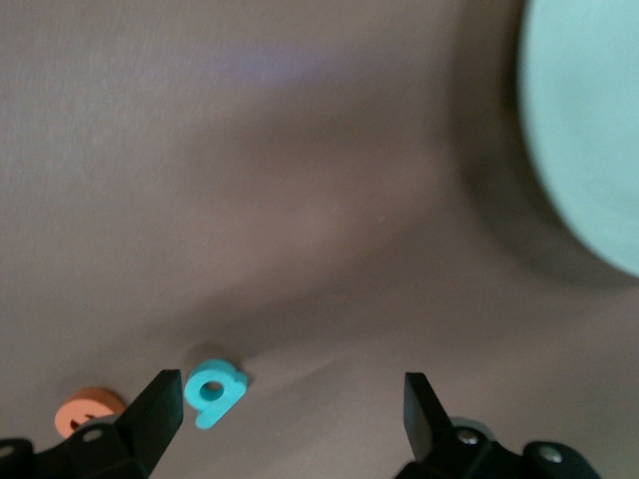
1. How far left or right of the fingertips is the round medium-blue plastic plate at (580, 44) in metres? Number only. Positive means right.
0.111
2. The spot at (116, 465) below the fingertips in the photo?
yes
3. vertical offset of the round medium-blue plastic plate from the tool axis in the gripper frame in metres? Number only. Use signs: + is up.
0.137
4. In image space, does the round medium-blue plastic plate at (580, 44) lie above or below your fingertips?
above
